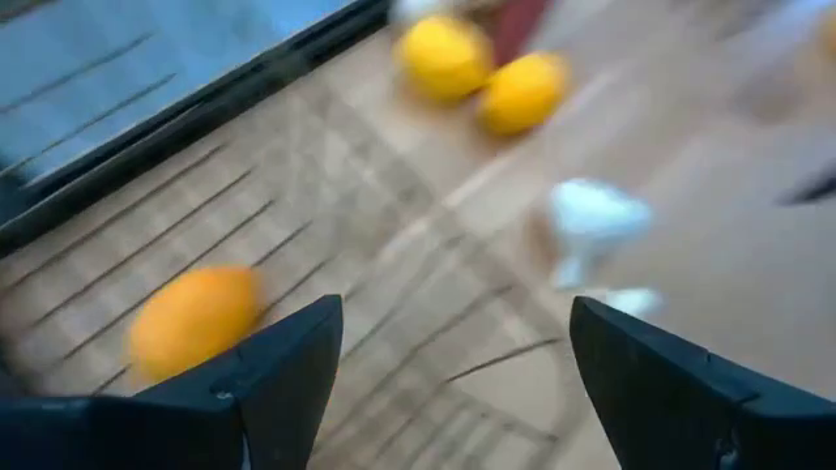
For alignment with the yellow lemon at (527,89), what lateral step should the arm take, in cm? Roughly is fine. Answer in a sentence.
The sideways correction needed to align the end effector with the yellow lemon at (527,89) is 6 cm right.
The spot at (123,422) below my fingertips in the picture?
Yes.
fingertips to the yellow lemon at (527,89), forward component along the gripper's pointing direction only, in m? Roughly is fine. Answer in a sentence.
Along the tool axis, the yellow lemon at (527,89) sits beyond the tool tip by 0.22 m.
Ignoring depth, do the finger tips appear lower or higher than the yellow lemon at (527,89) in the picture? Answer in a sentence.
In the picture, the finger tips appear lower than the yellow lemon at (527,89).
